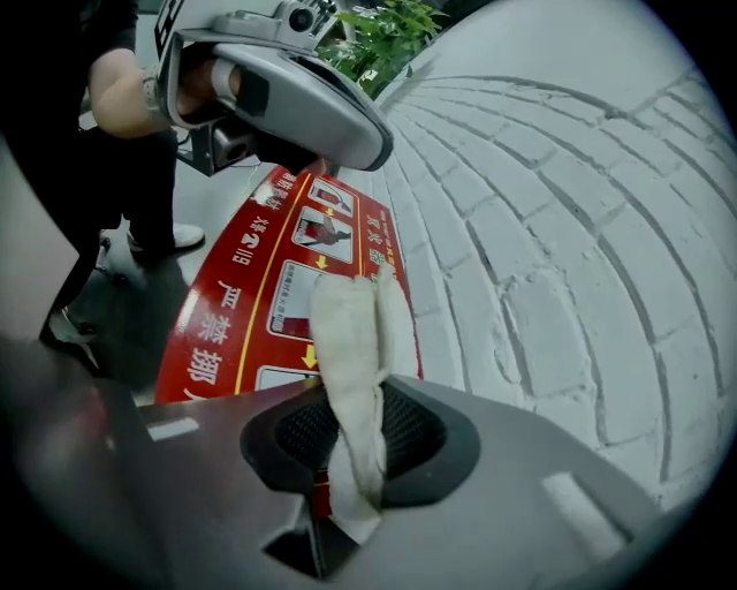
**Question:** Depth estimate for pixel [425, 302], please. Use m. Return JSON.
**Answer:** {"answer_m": 0.251}

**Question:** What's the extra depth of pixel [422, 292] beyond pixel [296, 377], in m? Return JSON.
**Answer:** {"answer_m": 0.168}

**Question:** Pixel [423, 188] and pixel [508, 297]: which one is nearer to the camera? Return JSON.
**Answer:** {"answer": "pixel [508, 297]"}

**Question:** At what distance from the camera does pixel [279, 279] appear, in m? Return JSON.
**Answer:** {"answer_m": 0.119}

